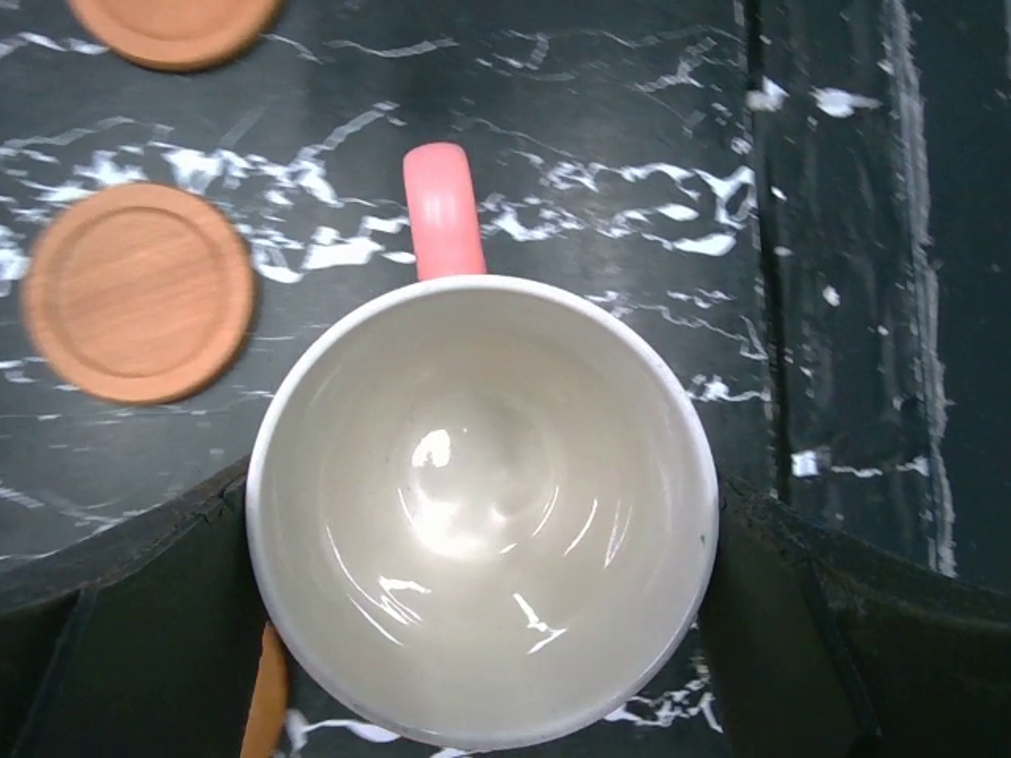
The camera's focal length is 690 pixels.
Q1. So the gripper opens to 5.3 cm. Is the ringed brown wooden coaster at (138,283) too wide for it? Answer yes or no.
A1. Yes

Q2. Is the pale pink cup sitting left or right of the ringed brown wooden coaster at (138,283) in the photo?
A2. Right

Q3. To reach the ringed brown wooden coaster at (138,283) in this image, which way should the pale pink cup go vertically?
A3. Up

Q4. If the pale pink cup were pushed to the ringed brown wooden coaster at (138,283), would it move closer to the viewer or farther from the viewer?
A4. Farther

Q5. Is the pale pink cup narrow enough to fit between fingers that open to 10 cm? Answer yes or no.
A5. Yes

